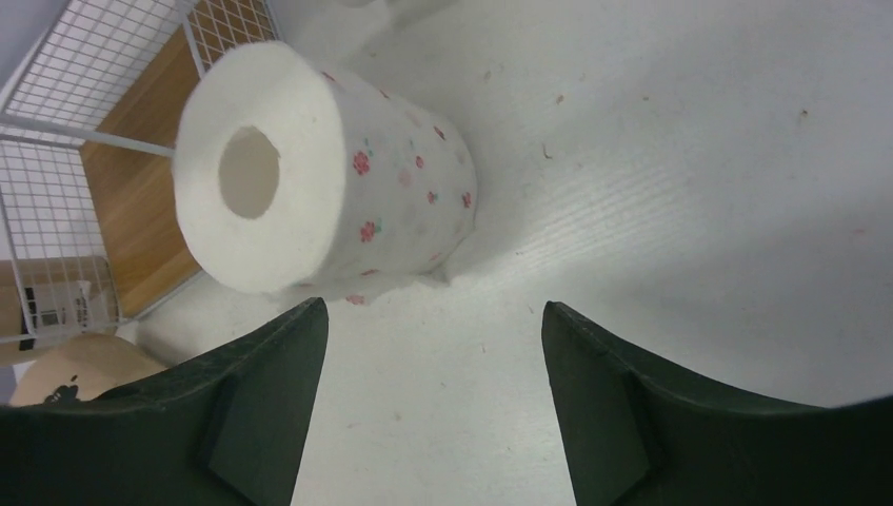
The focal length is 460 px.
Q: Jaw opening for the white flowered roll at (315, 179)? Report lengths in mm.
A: Roughly 89 mm.
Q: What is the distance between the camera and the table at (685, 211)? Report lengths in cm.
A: Roughly 21.5 cm.
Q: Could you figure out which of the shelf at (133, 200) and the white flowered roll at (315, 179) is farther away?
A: The shelf.
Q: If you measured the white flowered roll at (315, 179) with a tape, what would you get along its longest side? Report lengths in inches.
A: Roughly 5.9 in.
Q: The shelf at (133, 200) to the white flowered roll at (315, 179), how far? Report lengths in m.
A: Roughly 0.349 m.
